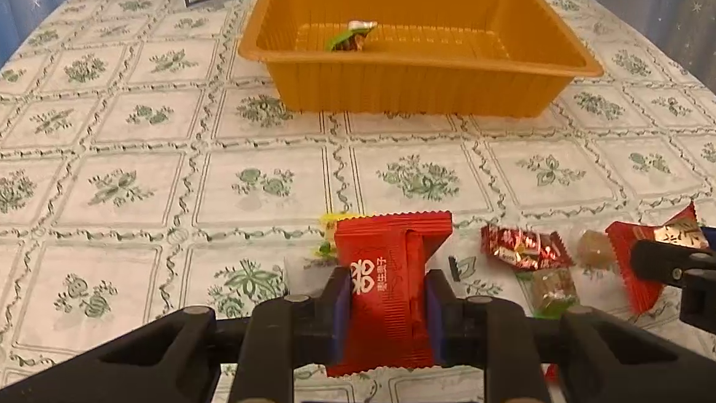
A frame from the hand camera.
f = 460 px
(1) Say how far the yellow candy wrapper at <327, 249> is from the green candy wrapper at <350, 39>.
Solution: Approximately 21.6 cm.
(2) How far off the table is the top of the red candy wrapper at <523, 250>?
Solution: Approximately 1.8 cm.
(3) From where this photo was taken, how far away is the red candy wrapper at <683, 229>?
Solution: Approximately 20.1 cm.
